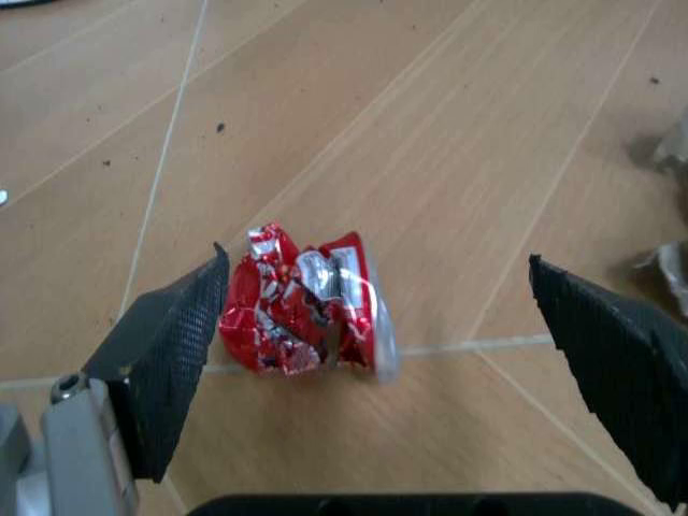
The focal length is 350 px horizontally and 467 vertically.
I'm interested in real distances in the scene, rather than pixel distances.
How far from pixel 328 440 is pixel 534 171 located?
0.203 meters

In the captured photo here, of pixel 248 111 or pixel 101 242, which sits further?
pixel 248 111

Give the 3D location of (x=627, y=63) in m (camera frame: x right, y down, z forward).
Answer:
(0.257, -0.133, 0.306)

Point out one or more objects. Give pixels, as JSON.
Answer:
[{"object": "crumpled red wrapper", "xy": [306, 301]}]

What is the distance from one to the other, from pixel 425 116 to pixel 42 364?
0.283 m

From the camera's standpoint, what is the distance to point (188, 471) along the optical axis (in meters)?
0.167

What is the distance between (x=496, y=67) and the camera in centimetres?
30.7

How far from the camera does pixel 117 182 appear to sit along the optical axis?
25.3 centimetres

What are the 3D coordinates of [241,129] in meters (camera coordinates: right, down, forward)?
(-0.079, -0.079, 0.275)

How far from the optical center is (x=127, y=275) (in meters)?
0.217

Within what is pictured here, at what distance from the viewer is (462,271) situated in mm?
214

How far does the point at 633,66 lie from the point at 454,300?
10.34 inches

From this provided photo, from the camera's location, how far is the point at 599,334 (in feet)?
0.294

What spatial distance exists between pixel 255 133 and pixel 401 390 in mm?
185

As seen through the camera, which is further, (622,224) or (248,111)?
(248,111)

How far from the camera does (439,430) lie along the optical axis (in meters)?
0.174

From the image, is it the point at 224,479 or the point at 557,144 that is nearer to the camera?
the point at 224,479

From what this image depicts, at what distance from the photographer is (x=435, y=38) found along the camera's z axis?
1.075 feet
